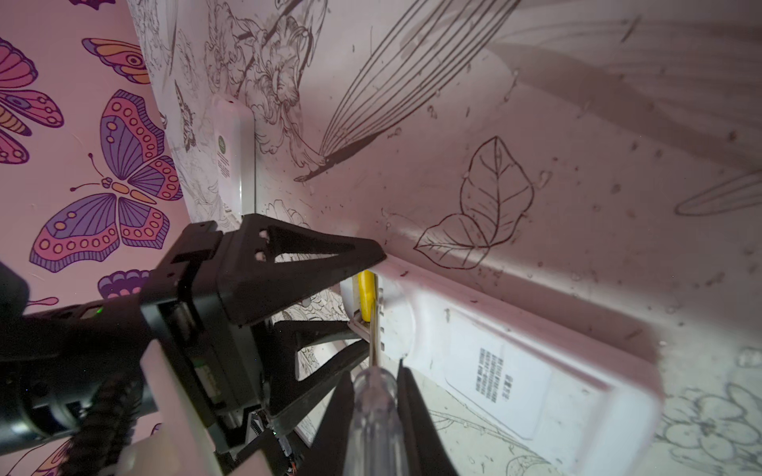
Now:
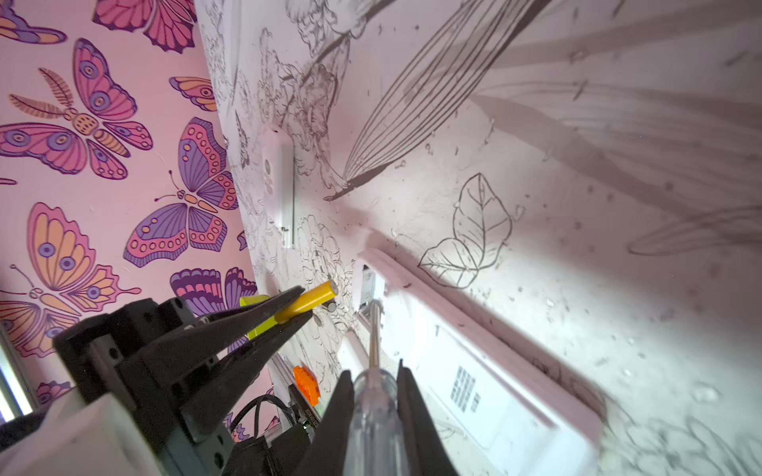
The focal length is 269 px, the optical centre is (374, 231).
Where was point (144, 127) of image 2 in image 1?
[49, 98]
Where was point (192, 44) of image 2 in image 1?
[112, 1]
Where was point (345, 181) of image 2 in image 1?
[323, 157]
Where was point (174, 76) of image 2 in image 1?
[89, 37]
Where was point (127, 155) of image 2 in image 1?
[27, 133]
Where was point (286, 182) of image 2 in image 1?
[245, 162]
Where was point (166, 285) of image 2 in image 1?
[94, 292]
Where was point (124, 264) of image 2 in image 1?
[31, 270]
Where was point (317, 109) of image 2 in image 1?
[285, 72]
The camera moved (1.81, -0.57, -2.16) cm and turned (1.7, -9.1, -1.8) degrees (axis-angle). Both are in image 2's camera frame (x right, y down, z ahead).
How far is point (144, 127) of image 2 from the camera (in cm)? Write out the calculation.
In image 1: (49, 98)
Lens distortion: small
With the camera's turn undone = (49, 98) rotated by (-1.7, 9.1, 1.8) degrees = (144, 119)
Shift in y = 119 - 127 = -8 px, too small to triangulate
Depth: about 50.5 cm
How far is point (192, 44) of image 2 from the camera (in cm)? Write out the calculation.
In image 1: (112, 1)
Lens distortion: small, but non-square pixels can throw off triangulation
Depth: about 53.4 cm
